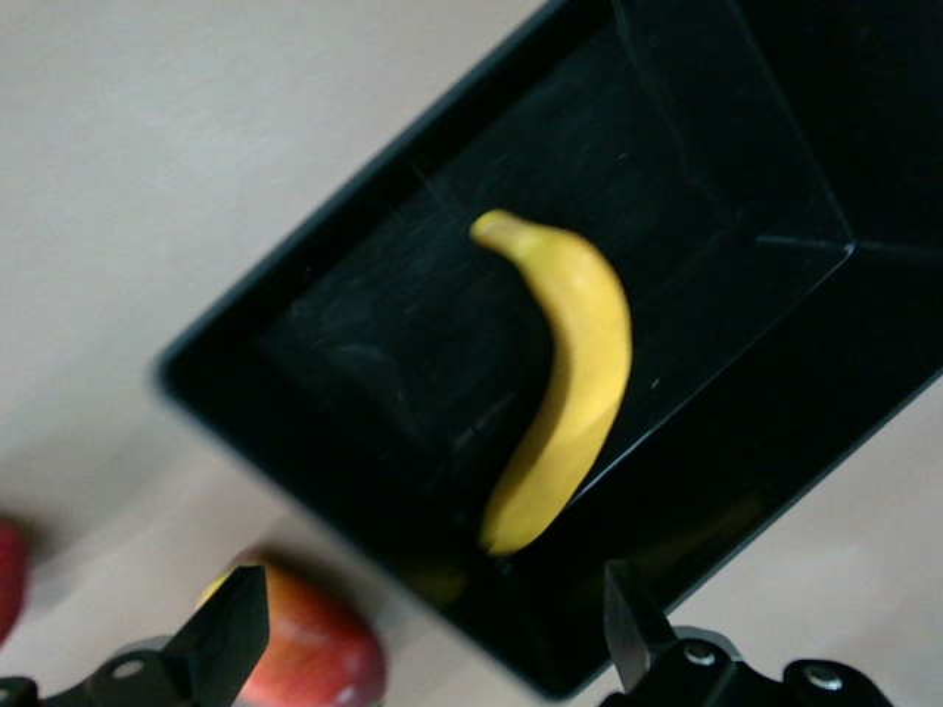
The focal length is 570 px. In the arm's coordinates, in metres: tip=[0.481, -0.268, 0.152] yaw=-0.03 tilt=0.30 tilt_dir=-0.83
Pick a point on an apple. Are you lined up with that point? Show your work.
Apple: at (321, 659)
Spot straight below the gripper: (394, 389)
Error right in the picture ≈ -0.049 m
Error up in the picture ≈ -0.126 m
Picture right, in the arm's axes = (cos(yaw), sin(yaw)) = (cos(-0.03), sin(-0.03)) = (1.000, -0.030)
Picture up, in the arm's axes = (-sin(yaw), cos(yaw)) = (0.030, 1.000)
Move = error right × picture right + error up × picture up = -0.049 × (1.000, -0.030) + (-0.126) × (0.030, 1.000) = (-0.053, -0.125) m
Target = tip + move = (0.481, -0.268) + (-0.053, -0.125) = (0.428, -0.393) m
Length of the move = √((-0.053)² + (-0.125)²) = 0.136 m
Lined up (within 0.02 m)? 0.136 ≥ 0.02, so no
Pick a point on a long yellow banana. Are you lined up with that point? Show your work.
Long yellow banana: at (575, 286)
Spot straight below the gripper: (394, 389)
Error right in the picture ≈ 0.090 m
Error up in the picture ≈ 0.057 m
Picture right, in the arm's axes = (cos(yaw), sin(yaw)) = (cos(-0.03), sin(-0.03)) = (1.000, -0.030)
Picture up, in the arm's axes = (-sin(yaw), cos(yaw)) = (0.030, 1.000)
Move = error right × picture right + error up × picture up = 0.090 × (1.000, -0.030) + 0.057 × (0.030, 1.000) = (0.092, 0.054) m
Target = tip + move = (0.481, -0.268) + (0.092, 0.054) = (0.573, -0.214) m
Length of the move = √(0.092² + 0.054²) = 0.107 m
Lined up (within 0.02 m)? 0.107 ≥ 0.02, so no
